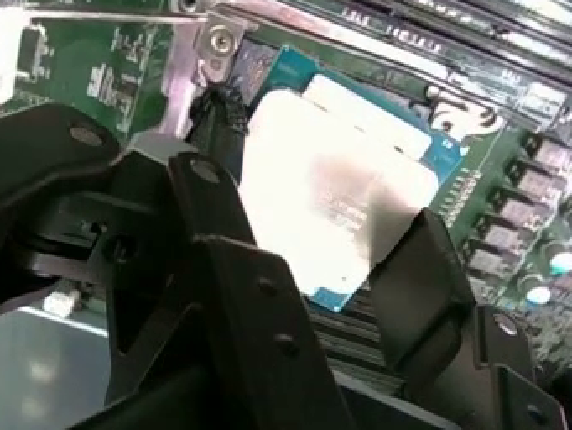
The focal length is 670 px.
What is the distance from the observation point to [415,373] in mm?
131

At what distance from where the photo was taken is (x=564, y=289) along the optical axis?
0.235 m

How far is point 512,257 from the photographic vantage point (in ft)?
0.746

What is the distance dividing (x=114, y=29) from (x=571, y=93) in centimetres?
13.5

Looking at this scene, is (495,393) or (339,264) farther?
(339,264)

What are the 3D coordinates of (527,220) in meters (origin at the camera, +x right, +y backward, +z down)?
(0.079, -0.220, 0.002)

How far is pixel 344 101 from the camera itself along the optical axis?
144 mm

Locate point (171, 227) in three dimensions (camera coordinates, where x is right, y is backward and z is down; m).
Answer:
(-0.018, -0.105, 0.002)

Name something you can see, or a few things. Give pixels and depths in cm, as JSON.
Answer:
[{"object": "cpu", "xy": [339, 190], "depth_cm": 15.0}]

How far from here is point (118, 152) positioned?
0.109 meters

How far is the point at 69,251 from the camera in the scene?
4.19 inches

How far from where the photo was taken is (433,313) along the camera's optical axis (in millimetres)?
134

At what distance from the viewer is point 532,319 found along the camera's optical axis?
0.793 feet

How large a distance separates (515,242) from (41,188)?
6.85 inches

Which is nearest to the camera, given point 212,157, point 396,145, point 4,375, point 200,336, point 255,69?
point 200,336

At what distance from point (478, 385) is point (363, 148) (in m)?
0.059

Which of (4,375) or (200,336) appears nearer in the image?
(200,336)

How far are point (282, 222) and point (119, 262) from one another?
0.052 meters
